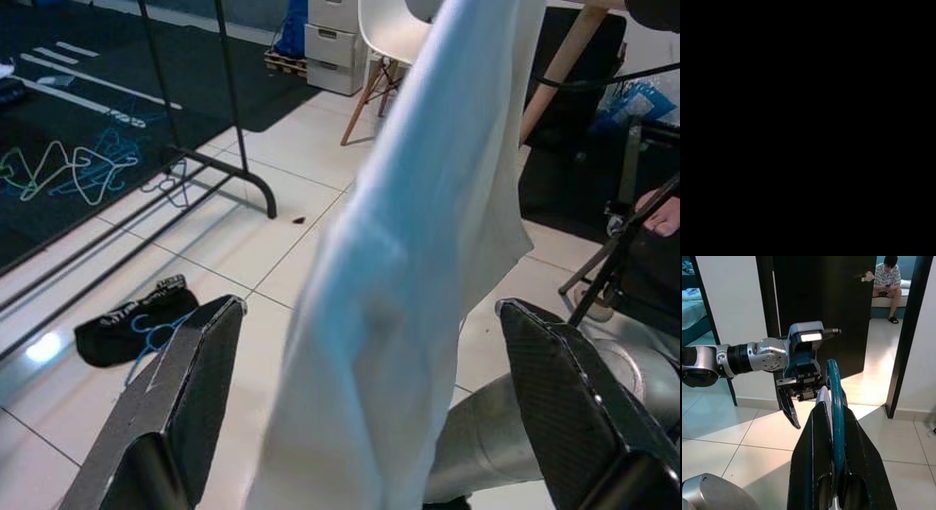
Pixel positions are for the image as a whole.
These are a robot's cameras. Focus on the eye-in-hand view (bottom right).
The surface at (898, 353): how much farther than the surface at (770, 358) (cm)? 80.3 centimeters
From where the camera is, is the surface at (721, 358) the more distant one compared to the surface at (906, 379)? nope
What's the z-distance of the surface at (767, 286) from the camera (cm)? 108.3 centimeters
